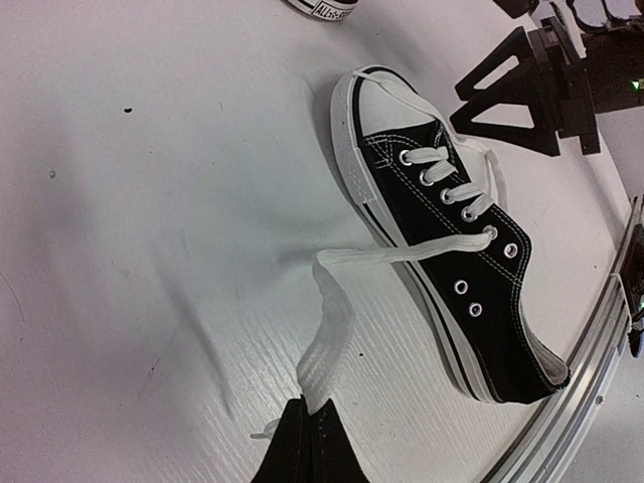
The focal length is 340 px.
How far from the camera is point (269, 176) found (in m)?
0.20

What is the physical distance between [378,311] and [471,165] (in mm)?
153

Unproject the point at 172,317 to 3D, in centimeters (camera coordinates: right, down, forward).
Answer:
(-7.1, 4.1, 16.0)

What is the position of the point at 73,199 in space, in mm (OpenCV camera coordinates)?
(-128, -19, 152)

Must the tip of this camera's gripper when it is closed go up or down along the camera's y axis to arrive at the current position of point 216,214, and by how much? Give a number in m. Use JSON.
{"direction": "up", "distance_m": 0.063}

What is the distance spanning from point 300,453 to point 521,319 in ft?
0.60

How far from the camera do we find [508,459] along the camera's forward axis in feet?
0.70

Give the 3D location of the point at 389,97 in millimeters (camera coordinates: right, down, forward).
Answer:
(48, -86, 198)

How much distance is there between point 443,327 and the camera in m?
0.21

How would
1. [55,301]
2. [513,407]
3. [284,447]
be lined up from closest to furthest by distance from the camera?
[284,447], [55,301], [513,407]

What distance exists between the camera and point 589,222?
0.35 meters

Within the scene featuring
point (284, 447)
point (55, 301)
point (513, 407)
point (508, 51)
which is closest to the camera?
point (284, 447)

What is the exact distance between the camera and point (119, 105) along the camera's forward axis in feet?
0.56

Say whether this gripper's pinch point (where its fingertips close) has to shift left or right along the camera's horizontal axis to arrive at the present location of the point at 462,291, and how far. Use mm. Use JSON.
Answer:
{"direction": "right", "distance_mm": 89}

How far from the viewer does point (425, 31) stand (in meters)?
0.30

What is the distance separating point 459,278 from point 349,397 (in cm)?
9.6

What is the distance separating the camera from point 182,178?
0.585 ft

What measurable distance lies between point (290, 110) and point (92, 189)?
132 mm

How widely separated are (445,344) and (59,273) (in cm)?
23.4

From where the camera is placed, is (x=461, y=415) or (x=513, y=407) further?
(x=513, y=407)

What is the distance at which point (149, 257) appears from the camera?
0.532 feet

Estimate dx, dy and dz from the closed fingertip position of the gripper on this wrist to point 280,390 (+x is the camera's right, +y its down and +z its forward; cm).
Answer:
(-1.8, 3.2, 7.7)

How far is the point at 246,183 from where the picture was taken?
0.629 ft

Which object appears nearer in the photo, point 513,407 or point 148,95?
point 148,95

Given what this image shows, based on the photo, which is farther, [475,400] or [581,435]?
[581,435]

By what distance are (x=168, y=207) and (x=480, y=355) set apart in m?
0.20

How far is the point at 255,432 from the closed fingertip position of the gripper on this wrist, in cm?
9.0
